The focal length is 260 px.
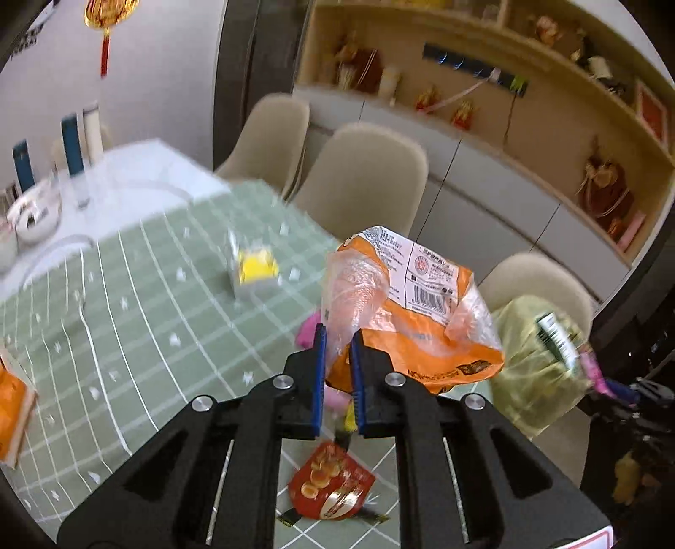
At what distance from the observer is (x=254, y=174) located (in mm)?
1201

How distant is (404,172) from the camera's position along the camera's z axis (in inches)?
30.85

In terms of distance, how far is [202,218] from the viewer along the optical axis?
43.6cm

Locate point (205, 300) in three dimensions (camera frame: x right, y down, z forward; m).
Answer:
(-0.175, 0.042, 0.316)

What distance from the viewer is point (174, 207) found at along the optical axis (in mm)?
442

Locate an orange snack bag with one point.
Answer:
(422, 338)

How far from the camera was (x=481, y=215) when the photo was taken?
82.0 cm

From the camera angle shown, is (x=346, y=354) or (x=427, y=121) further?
(x=427, y=121)

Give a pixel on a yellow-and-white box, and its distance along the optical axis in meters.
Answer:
(255,273), 0.334 meters

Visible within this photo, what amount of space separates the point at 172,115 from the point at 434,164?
5.584 feet

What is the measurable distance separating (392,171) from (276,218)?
49.5 centimetres

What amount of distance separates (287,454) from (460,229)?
93.3cm

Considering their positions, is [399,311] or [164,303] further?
[164,303]

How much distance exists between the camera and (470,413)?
0.06 meters

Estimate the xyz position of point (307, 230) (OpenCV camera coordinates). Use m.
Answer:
(-0.051, -0.072, 0.470)

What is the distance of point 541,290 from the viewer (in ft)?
1.28

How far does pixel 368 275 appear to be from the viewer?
138mm

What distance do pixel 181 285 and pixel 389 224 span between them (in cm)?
69.6

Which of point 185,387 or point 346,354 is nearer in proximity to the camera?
point 346,354
